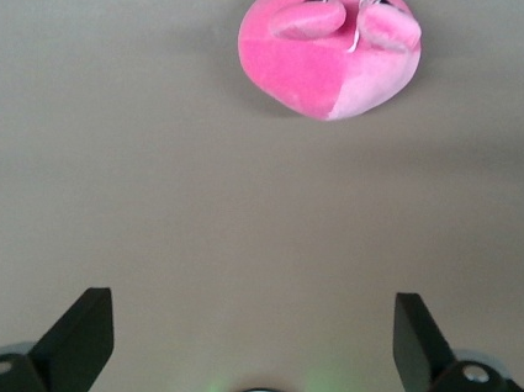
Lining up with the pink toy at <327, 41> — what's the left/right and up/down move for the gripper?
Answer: 1.8 inches to the right, 5.0 inches up.
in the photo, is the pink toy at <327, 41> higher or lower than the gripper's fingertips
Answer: Higher.
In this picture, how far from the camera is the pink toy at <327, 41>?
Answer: 15.9 inches.
